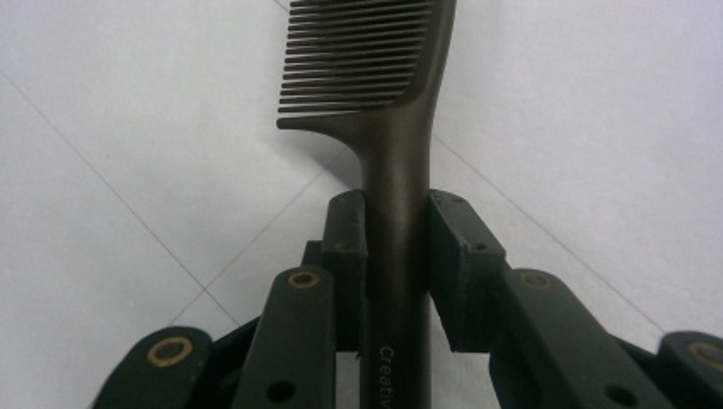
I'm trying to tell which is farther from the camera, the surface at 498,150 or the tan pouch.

Not in frame

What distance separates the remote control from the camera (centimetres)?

Not in the image

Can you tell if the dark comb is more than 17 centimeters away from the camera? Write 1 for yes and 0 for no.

0

